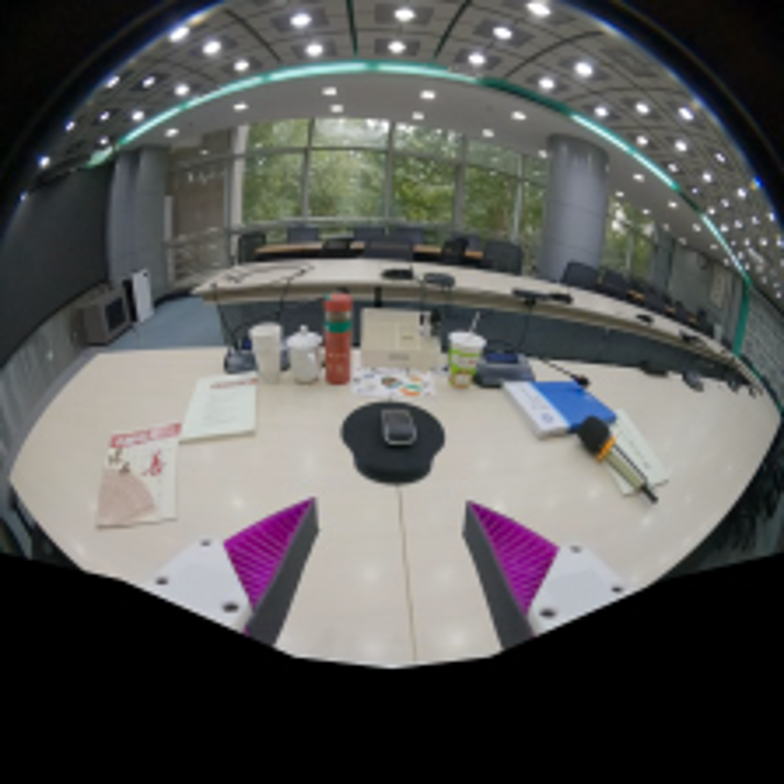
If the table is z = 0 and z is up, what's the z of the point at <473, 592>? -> 0.0 inches
